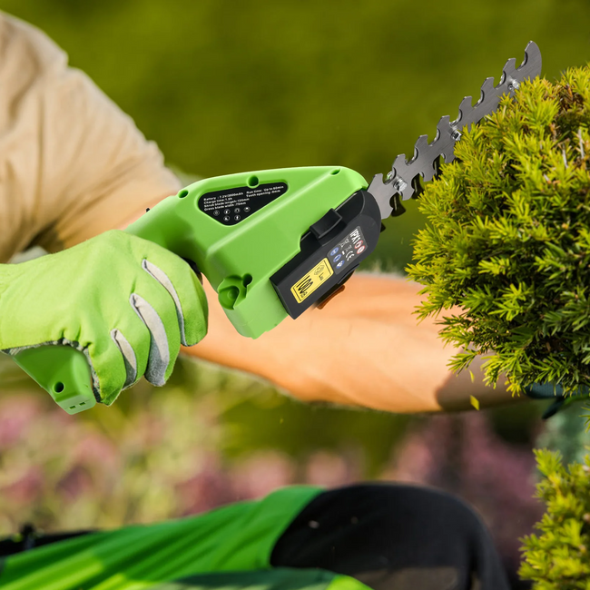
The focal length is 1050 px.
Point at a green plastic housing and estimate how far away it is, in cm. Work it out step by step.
Position in the image: (216, 259)
Opposite edges: (36, 381), (349, 169)
Size in the image = sqrt((349 - 36)^2 + (381 - 169)^2) = 378 px
True size: about 23.4 cm
Distance = focal length * true size / size in the image = 1050 * 23.4 / 378 = 65.0 cm
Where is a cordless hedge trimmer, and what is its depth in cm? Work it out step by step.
Position in the image: (280, 235)
Opposite edges: (30, 373), (538, 72)
Size in the image = sqrt((538 - 30)^2 + (373 - 72)^2) = 590 px
True size: about 36.6 cm
Distance = focal length * true size / size in the image = 1050 * 36.6 / 590 = 65.1 cm
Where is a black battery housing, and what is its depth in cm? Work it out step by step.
Position in the image: (329, 253)
Opposite edges: (284, 306), (375, 200)
Size in the image = sqrt((375 - 284)^2 + (306 - 200)^2) = 140 px
True size: about 8.7 cm
Distance = focal length * true size / size in the image = 1050 * 8.7 / 140 = 65.2 cm
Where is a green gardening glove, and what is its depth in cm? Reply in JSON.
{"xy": [65, 310], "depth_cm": 62.0}
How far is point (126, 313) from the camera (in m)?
0.633
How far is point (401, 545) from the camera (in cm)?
86.7
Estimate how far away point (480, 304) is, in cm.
57.0
